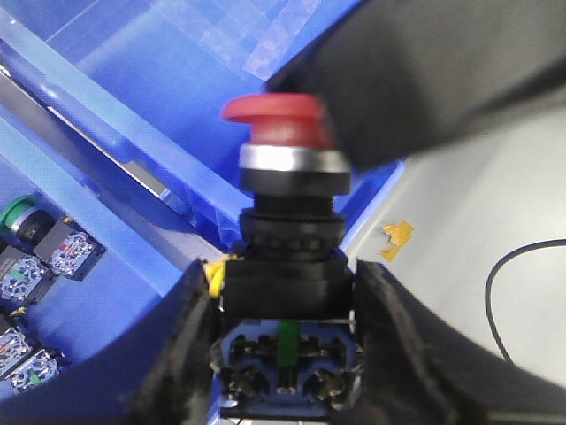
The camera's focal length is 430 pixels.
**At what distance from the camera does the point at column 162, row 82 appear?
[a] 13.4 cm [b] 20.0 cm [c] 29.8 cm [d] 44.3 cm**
[d]

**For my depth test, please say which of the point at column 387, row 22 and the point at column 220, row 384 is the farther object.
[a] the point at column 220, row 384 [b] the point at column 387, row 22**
[a]

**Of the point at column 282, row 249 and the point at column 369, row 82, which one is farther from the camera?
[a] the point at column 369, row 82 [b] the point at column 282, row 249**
[b]

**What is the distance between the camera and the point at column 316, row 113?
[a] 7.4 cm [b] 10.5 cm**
[b]

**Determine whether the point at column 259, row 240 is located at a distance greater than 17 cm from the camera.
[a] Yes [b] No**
[b]

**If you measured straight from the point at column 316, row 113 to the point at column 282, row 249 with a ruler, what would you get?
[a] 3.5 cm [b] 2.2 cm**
[a]

